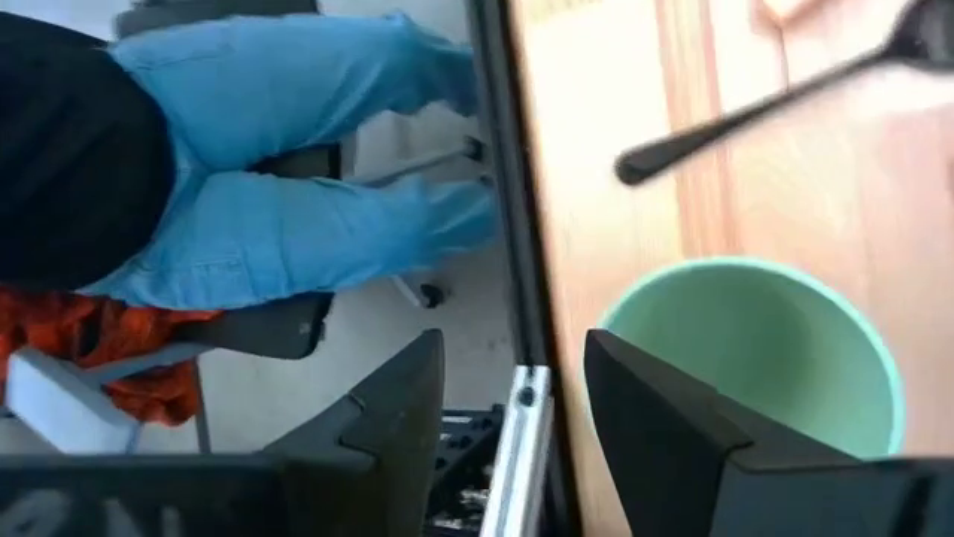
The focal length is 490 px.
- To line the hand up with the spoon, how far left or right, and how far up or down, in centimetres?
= 15.9 to the right and 7.0 up
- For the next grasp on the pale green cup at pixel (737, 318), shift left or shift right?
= right
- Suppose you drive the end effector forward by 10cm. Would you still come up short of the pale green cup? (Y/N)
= N
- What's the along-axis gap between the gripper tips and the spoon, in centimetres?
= 10.7
